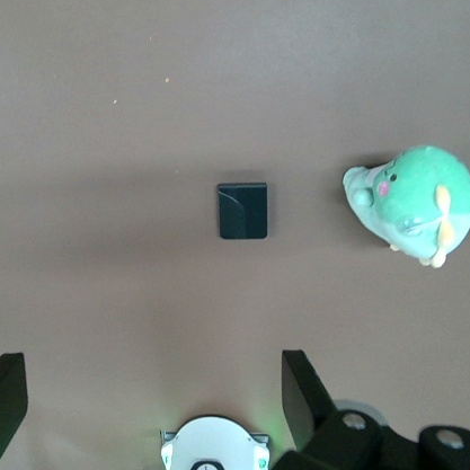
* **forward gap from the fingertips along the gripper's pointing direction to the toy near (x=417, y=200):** 29 cm.
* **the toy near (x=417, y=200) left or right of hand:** Right.
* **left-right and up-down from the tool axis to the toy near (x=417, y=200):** 26 cm right / 3 cm up.
